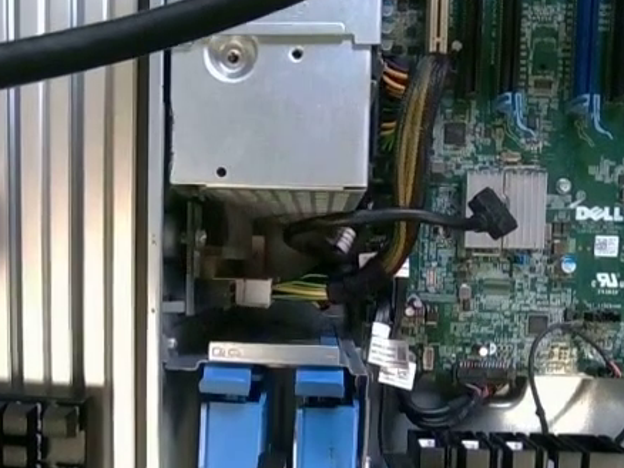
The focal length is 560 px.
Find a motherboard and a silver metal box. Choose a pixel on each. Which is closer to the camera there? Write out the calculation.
Motherboard: pixel (594, 107), depth ≈ 29.7 cm
Silver metal box: pixel (271, 96), depth ≈ 17.3 cm
Comparison: 17.3 < 29.7
Answer: silver metal box
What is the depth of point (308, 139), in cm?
17.4
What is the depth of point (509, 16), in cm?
30.5
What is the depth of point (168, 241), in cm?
18.5
